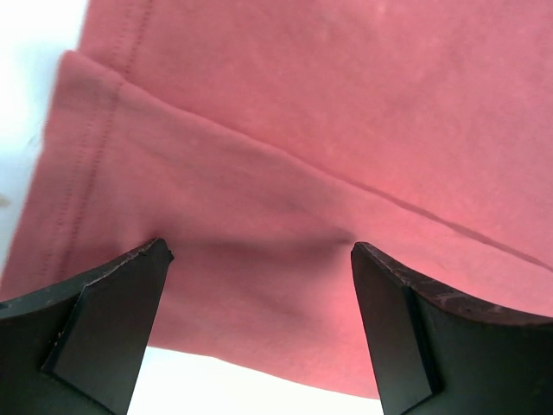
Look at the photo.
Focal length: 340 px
Tell me how far into the scene pixel (181, 86) sits, measured from the camera.
[A] 27 cm
[B] 13 cm
[B] 13 cm
I'm wondering how far pixel (166, 349) is from pixel (404, 322).
[A] 22 cm
[B] 13 cm
[C] 40 cm
[B] 13 cm
What's farther from the viewpoint: pixel (73, 281) or pixel (166, 349)?
[A] pixel (166, 349)
[B] pixel (73, 281)
[A] pixel (166, 349)
For this image, determine the depth of pixel (299, 153).
[A] 28 cm
[B] 4 cm
[C] 15 cm
[D] 8 cm
[C] 15 cm
In this picture, how far from the camera is pixel (404, 322)?
[A] 4 cm
[B] 1 cm
[C] 2 cm
[D] 9 cm
[D] 9 cm
Depth to pixel (151, 303), please.
[A] 99 cm
[B] 13 cm
[C] 26 cm
[D] 51 cm
[B] 13 cm
What distance is pixel (270, 146) from the camera at?
[A] 24 cm
[B] 41 cm
[C] 14 cm
[D] 9 cm
[C] 14 cm
